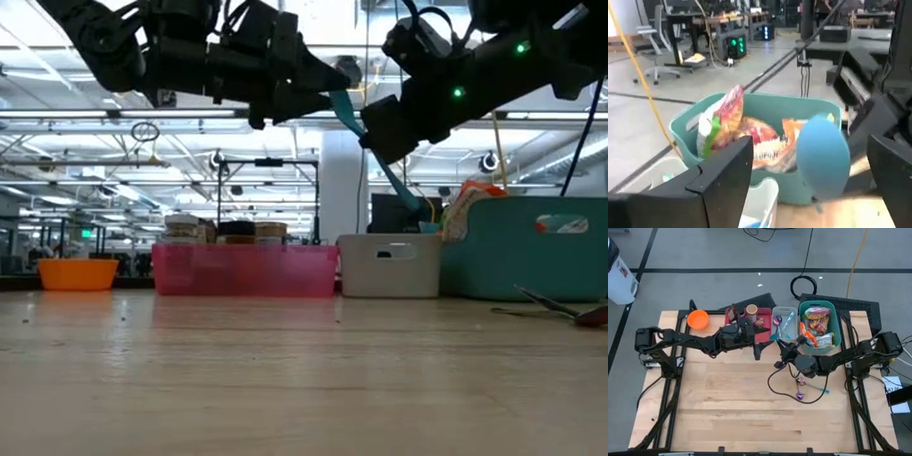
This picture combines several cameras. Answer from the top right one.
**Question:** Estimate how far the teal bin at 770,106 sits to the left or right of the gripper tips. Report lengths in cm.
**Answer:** 4.6cm left

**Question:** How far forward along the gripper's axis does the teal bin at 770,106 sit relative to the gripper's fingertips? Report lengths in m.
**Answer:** about 0.352m

